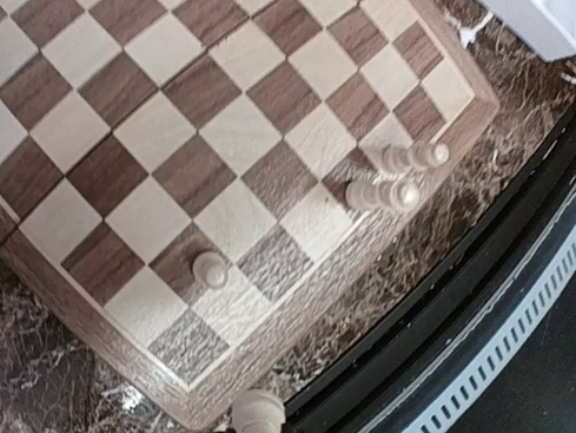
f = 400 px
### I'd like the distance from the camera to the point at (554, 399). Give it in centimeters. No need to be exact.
about 33 centimeters

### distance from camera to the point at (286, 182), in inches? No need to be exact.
about 8 inches

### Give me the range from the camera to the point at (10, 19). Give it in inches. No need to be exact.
about 6 inches

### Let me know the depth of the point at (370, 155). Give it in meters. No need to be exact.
about 0.22 meters

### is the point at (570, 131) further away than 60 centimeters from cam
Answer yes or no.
no

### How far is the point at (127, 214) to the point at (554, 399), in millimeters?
about 426 millimeters

